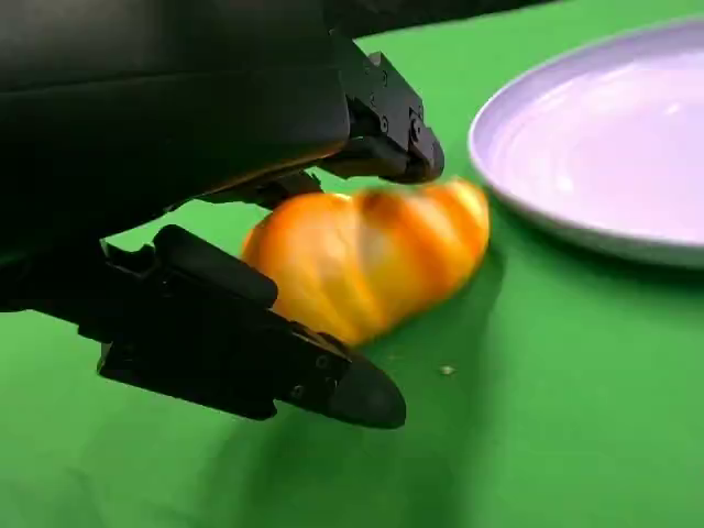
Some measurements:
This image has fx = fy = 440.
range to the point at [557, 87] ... 24.8 centimeters
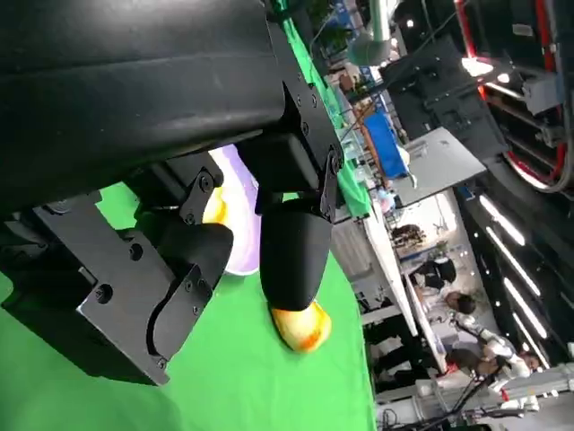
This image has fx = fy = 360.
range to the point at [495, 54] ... 503.3 centimeters
